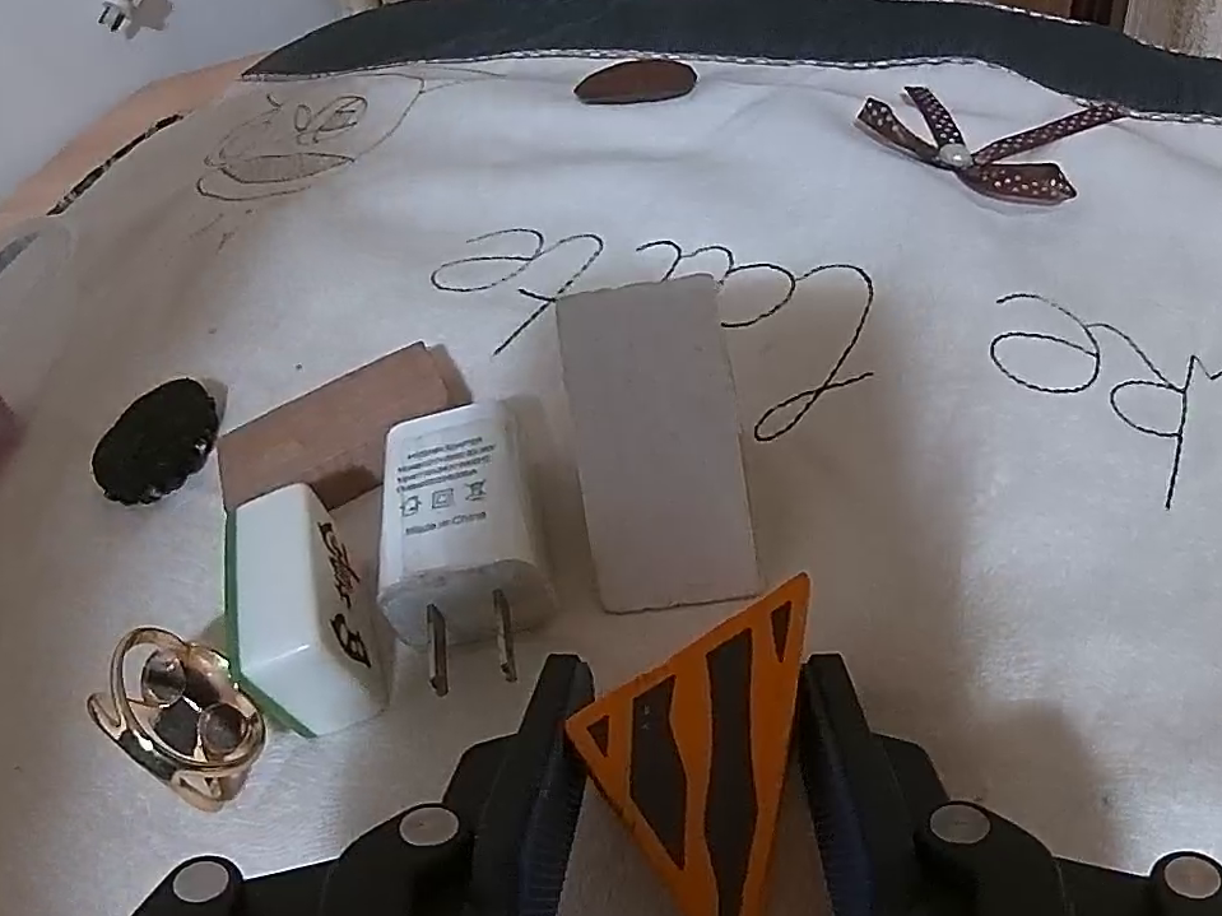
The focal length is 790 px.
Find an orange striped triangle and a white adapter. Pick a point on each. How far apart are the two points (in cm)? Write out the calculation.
Orange striped triangle: at (684, 747), depth: about 9.8 cm
White adapter: at (458, 552), depth: about 12.8 cm
Gap across the image: about 4.5 cm
Depth gap = 12.8 - 9.8 = 3.0 cm
Straight-line distance = sqrt(gap across the image^2 + depth gap^2) = sqrt(4.5^2 + 3.0^2) = 5.4 cm
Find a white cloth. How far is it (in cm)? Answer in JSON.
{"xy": [1144, 660], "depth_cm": 11.9}
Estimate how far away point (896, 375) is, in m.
0.169
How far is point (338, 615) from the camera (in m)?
0.124
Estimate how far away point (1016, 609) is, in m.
0.129
